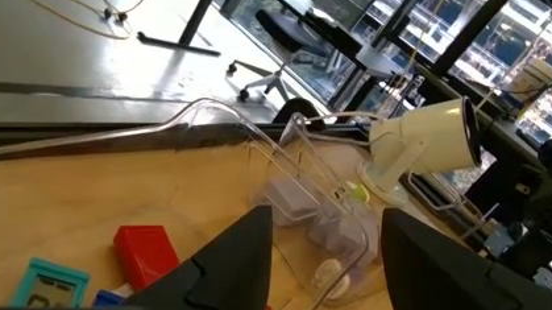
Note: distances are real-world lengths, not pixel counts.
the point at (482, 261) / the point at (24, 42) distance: 2.44 m
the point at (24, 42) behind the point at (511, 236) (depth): 1.28 m
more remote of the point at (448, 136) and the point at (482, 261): the point at (448, 136)
